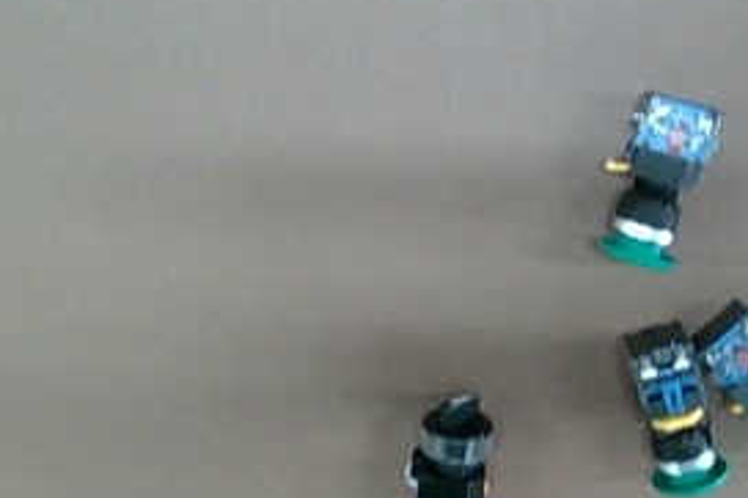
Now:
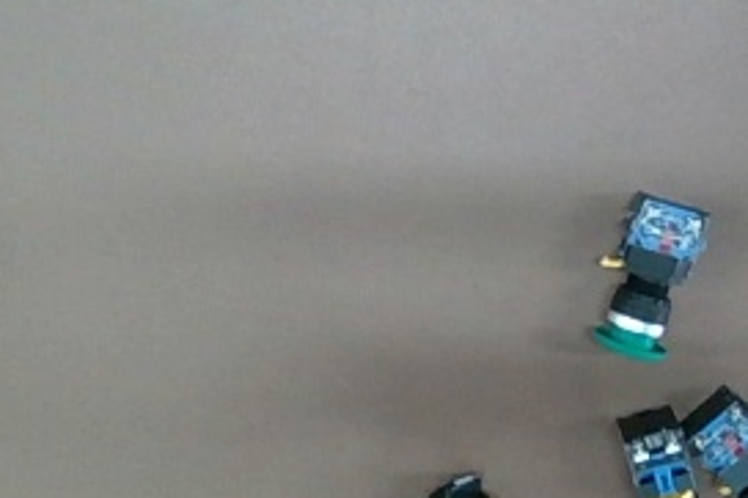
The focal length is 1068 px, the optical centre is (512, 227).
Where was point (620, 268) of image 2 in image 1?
[626, 171]
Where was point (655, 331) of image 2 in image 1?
[664, 239]
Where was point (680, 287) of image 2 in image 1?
[690, 192]
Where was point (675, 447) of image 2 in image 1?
[684, 362]
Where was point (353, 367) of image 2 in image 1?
[343, 281]
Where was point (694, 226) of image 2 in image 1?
[705, 126]
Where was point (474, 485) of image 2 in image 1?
[471, 405]
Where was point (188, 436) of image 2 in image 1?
[169, 355]
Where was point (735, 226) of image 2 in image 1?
out of view
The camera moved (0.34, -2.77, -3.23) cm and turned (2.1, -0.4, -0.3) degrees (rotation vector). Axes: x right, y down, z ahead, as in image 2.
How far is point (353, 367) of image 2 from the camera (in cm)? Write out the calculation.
Match in image 1: (343, 281)
Lens distortion: small
With the camera's turn undone = (343, 281) rotated by (-2.1, 0.4, 0.3) degrees = (350, 319)
Parallax in y = 319 - 367 = -48 px
Pixels from centre = 319 - 227 = 92 px
Depth = (focal length * move down - pixels from centre * move ahead) / parallax = (1068 * (-2.77) - 92 * (-3.23)) / (-48) = (-2958.36 - (-297.16)) / (-48) = -2661.2 / (-48) = 55.4 cm
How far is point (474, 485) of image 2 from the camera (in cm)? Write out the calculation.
Match in image 1: (471, 405)
Lens distortion: small
With the camera's turn undone = (471, 405) rotated by (-2.1, 0.4, 0.3) degrees = (477, 445)
Parallax in y = 445 - 485 = -40 px
Pixels from centre = 445 - 227 = 218 px
Depth = (focal length * move down - pixels from centre * move ahead) / parallax = (1068 * (-2.77) - 218 * (-3.23)) / (-40) = (-2958.36 - (-704.14)) / (-40) = -2254.22 / (-40) = 56.4 cm
